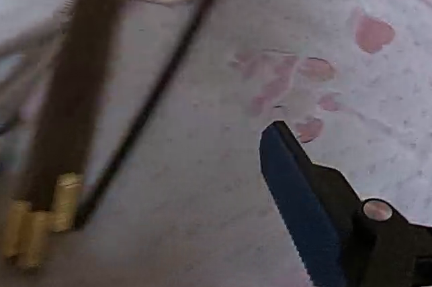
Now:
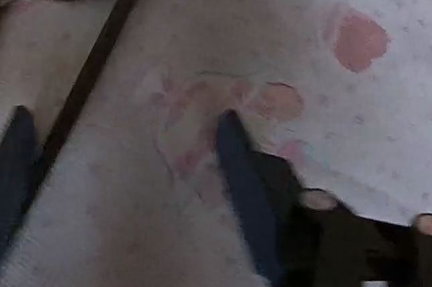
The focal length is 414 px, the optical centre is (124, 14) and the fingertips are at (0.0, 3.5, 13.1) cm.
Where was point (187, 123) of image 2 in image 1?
[254, 80]
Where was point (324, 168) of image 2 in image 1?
[352, 111]
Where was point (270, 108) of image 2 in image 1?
[312, 73]
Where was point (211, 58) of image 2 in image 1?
[268, 41]
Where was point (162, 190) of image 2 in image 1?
[239, 119]
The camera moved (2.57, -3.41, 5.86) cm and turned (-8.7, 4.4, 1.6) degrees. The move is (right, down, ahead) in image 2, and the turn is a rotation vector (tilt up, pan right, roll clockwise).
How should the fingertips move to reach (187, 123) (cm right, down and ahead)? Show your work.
Match in image 1: (254, 80)
Lens distortion: small
Corrected for the turn = (254, 80) rotated by (8.7, -4.4, -1.6) degrees = (219, 13)
Disparity in y = 13 − 123 = -110 px
Pixels from centre = 13 − 14 = -1 px
Depth = (focal length × move down − pixels from centre × move ahead) / disparity = (414 × (-3.41) − (-1) × 5.86) / (-110) = (-1411.74 − (-5.86)) / (-110) = -1405.88 / (-110) = 12.8 cm
Right of the camera ≈ 2.0 cm
Down from the camera ≈ 3.5 cm
Offset = (right, down, depth) − fingertips = (2.0, 3.5, 12.8) − (0.0, 3.5, 13.1) = (2.0, 0.0, -0.3) cm
Between the fingers? maybe
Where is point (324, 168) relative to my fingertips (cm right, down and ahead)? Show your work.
Match in image 1: (352, 111)
Lens distortion: significant, but it mostly cancels in the depth
Corrected for the turn = (352, 111) rotated by (8.7, -4.4, -1.6) degrees = (309, 39)
Disparity in y = 39 − 168 = -129 px
Pixels from centre = 39 − 14 = 25 px
Depth = (focal length × move down − pixels from centre × move ahead) / disparity = (414 × (-3.41) − 25 × 5.86) / (-129) = (-1411.74 − 146.5) / (-129) = -1558.24 / (-129) = 12.1 cm
Right of the camera ≈ 6.8 cm
Down from the camera ≈ 5.2 cm
Offset = (right, down, depth) − fingertips = (6.8, 5.2, 12.1) − (0.0, 3.5, 13.1) = (6.8, 1.7, -1.0) cm
Between the fingers? no
